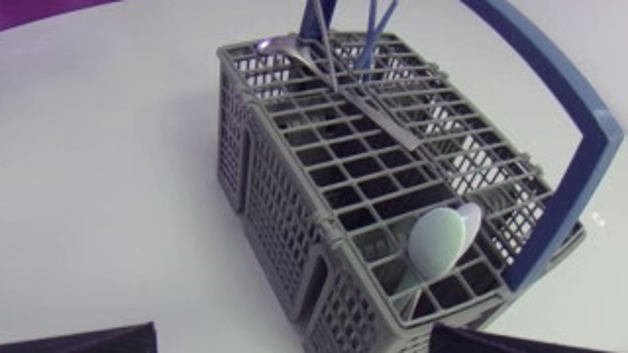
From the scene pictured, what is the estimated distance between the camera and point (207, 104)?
1.418ft

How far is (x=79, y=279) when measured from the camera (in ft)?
0.907

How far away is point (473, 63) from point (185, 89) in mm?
409

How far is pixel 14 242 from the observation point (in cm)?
28.4

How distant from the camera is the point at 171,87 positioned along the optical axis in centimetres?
44.4

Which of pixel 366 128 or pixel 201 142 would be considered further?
pixel 201 142

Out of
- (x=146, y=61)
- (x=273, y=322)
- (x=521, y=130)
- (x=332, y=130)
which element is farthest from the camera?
(x=521, y=130)

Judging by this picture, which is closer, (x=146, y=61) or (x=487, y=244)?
(x=487, y=244)

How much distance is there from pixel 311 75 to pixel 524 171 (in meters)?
0.146

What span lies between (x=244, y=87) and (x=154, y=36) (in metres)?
0.322

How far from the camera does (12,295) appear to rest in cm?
25.5

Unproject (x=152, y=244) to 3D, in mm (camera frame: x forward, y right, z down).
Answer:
(309, -119, 48)

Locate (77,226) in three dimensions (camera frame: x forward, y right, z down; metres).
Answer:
(0.306, -0.181, 0.035)

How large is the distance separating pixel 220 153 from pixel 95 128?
0.141 meters

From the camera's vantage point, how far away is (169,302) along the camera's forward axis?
0.915 ft

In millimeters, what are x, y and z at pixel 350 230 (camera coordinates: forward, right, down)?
(211, 17, 26)

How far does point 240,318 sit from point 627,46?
0.692 metres

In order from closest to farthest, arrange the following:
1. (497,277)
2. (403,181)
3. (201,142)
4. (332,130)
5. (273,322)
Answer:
(497,277) → (403,181) → (332,130) → (273,322) → (201,142)

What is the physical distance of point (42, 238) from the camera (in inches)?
11.49

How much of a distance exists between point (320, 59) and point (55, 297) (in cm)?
24.4

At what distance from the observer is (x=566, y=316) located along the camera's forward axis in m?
0.328

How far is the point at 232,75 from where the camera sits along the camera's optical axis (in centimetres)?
27.1

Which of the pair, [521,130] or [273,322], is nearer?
[273,322]
